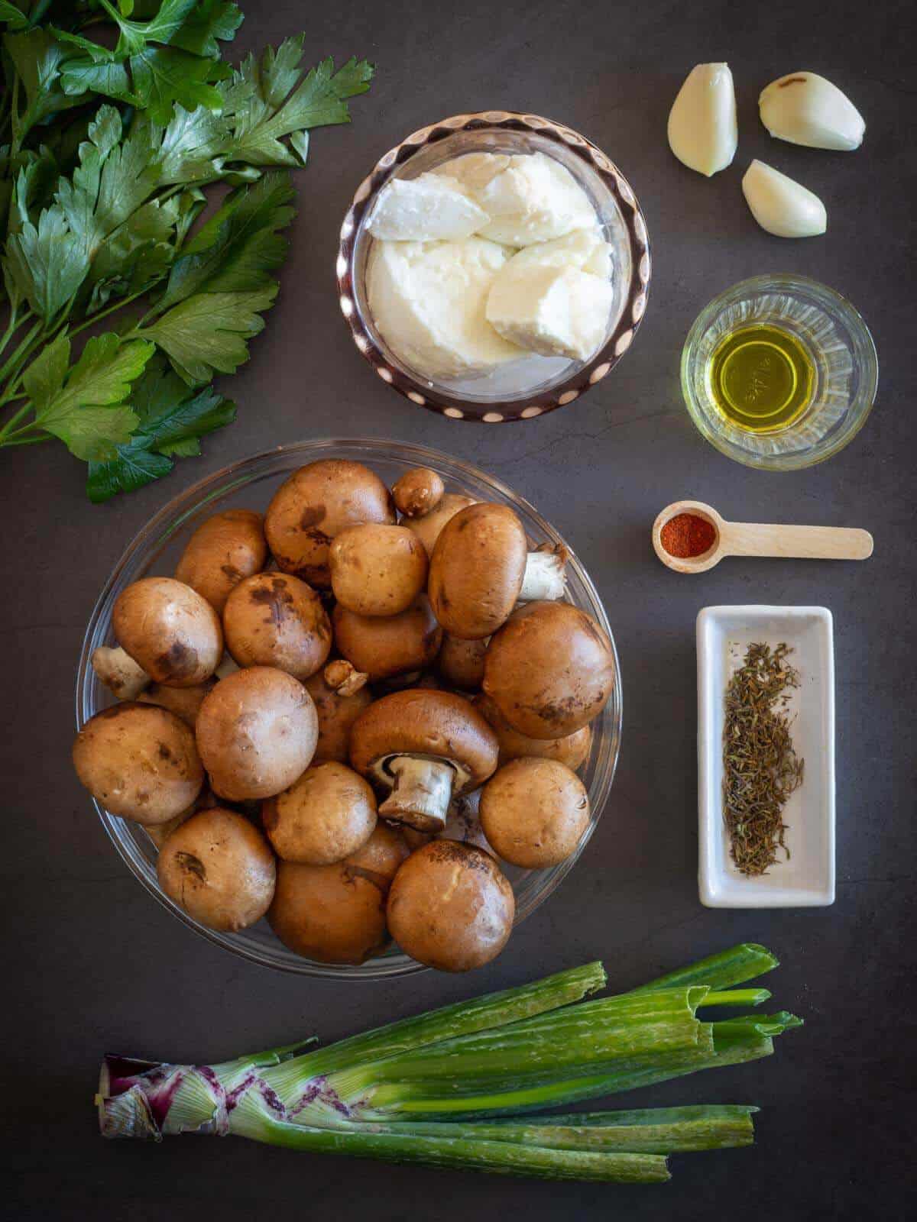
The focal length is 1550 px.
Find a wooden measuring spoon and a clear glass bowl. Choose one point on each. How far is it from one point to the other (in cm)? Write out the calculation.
Wooden measuring spoon: pixel (758, 541), depth ~ 59.5 cm
Clear glass bowl: pixel (256, 494), depth ~ 57.3 cm
Difference across the image ~ 19.0 cm
Depth difference = 59.5 - 57.3 = 2.2 cm
Distance = sqrt(difference across the image**2 + depth difference**2) = sqrt(19.0**2 + 2.2**2) = 19.1 cm
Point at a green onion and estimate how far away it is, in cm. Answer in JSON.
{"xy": [483, 1078], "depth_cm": 56.3}
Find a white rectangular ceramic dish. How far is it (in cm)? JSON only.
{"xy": [807, 741], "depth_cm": 59.7}
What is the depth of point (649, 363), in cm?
60.4
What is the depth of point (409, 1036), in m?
0.575
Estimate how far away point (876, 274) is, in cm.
61.0
